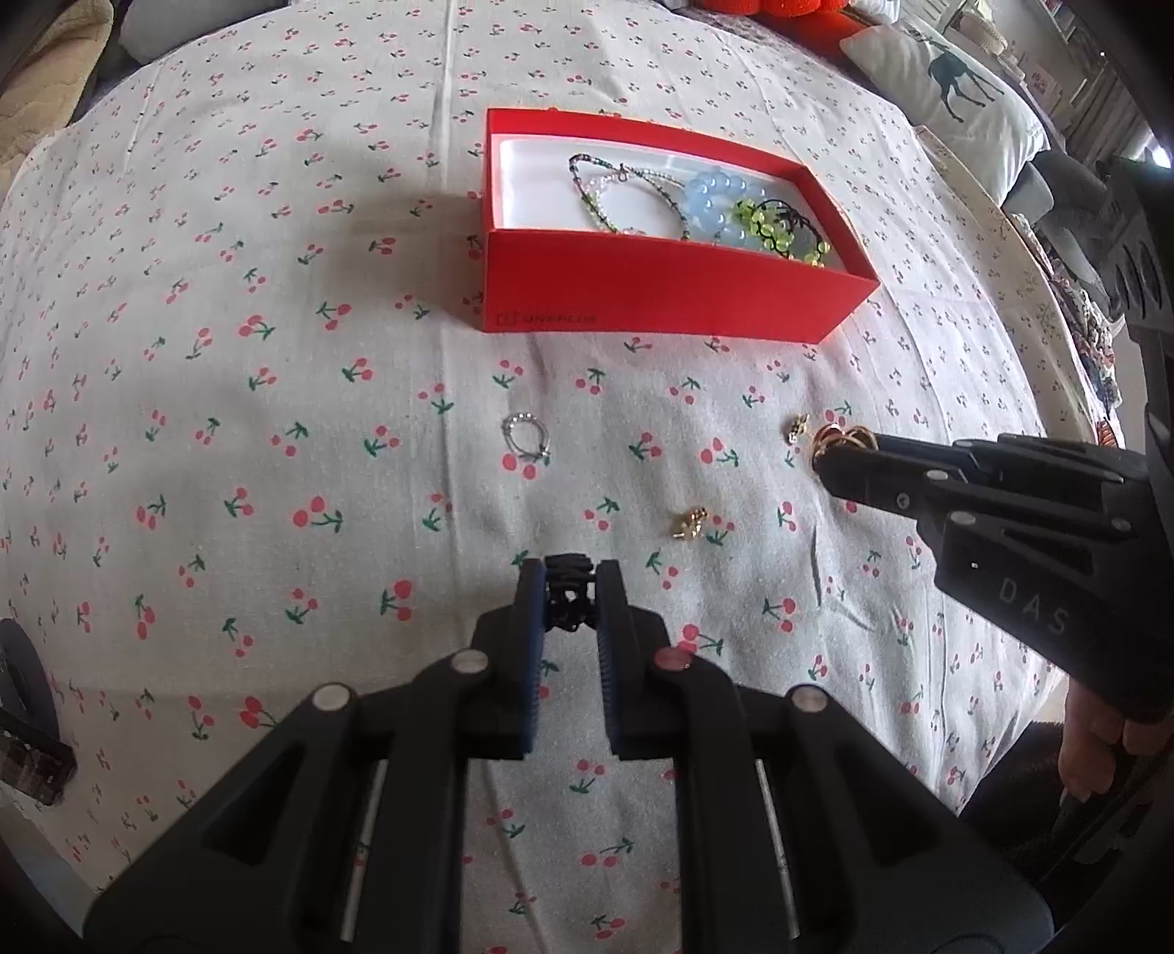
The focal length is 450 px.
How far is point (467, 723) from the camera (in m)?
0.065
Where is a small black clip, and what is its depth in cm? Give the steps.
Location: (569, 599)
Edge pixels: (570, 553), (570, 632)
Span in the image = 632 − 553 = 79 px
Physical span ≈ 2.2 cm
Distance from the camera = focal length × physical span ÷ span in the image = 450 × 2.2 ÷ 79 = 12.5 cm
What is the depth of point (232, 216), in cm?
16.5
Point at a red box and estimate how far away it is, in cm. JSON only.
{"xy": [661, 294], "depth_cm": 16.6}
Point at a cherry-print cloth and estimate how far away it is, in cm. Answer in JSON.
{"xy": [221, 368], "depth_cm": 14.1}
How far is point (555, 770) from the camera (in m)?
0.121
